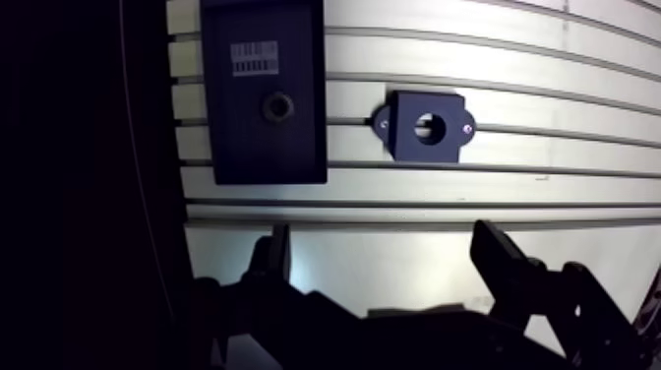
* **larger camera distance point x=274, y=193 or the pale label @ x=253, y=56:** point x=274, y=193
* **the housing @ x=428, y=126 depth from viewpoint (centimetres):** 40.8
* **est. distance the bearing @ x=278, y=106 to the pale label @ x=253, y=56 (centimetres):** 6.1
* **the housing @ x=428, y=126 to point x=598, y=164 straight line (centimetres):** 26.8
* **point x=292, y=85 to point x=545, y=149 straight line (centimetres):** 32.1
* **viewer distance to the bearing @ x=278, y=106 (centimetres):** 39.8
